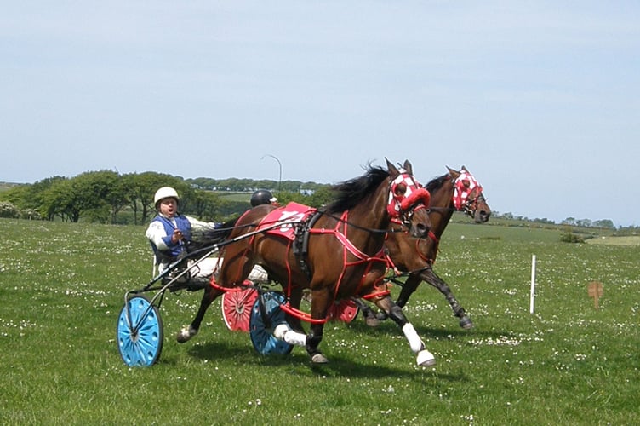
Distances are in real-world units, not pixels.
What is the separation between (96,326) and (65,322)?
626 millimetres

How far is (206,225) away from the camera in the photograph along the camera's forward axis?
11844 millimetres

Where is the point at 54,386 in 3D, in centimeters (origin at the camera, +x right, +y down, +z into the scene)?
(-278, 181, 865)

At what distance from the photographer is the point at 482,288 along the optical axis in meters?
22.8

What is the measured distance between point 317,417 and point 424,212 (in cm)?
250

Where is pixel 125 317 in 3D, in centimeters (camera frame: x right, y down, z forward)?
(-244, 131, 1038)

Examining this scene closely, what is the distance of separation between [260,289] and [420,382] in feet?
8.86

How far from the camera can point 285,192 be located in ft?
56.2

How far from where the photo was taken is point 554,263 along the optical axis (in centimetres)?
3394

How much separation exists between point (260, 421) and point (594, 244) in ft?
189

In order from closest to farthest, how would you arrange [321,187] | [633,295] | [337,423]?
[337,423]
[321,187]
[633,295]

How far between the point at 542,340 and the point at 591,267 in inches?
825

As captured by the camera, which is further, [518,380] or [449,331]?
[449,331]

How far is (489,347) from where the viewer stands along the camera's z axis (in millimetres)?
12008

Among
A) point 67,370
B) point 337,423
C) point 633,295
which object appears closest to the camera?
point 337,423

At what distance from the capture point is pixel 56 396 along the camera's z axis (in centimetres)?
820

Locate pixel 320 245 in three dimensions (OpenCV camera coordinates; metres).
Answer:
(0.00, 0.38, 9.62)

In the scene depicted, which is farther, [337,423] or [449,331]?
[449,331]

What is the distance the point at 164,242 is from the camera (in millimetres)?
11008

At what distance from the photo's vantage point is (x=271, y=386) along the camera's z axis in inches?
351

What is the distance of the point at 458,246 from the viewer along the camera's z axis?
1736 inches

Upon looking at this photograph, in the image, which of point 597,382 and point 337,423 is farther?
point 597,382

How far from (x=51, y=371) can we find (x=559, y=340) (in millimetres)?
7492
